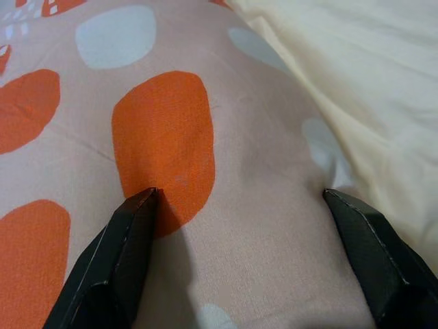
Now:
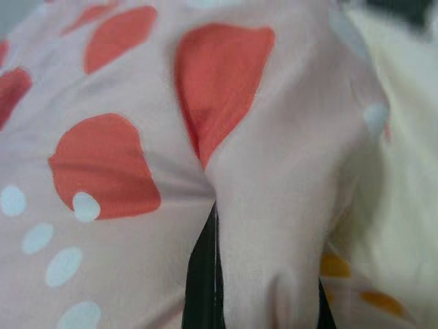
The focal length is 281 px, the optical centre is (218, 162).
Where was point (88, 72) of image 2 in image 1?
out of view
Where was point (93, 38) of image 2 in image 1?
out of view
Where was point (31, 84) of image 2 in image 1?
out of view
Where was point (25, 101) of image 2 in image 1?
out of view
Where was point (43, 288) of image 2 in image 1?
out of view
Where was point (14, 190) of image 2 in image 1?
out of view
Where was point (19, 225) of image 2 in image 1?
out of view
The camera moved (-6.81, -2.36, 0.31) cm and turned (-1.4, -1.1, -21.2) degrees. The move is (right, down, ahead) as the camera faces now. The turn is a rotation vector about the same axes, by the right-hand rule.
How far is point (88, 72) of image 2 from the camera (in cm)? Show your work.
Match in image 1: out of view, so can't triangulate
Estimated depth ≈ 12.8 cm
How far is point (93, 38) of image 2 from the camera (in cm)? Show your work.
Match in image 1: out of view, so can't triangulate
Estimated depth ≈ 13.7 cm
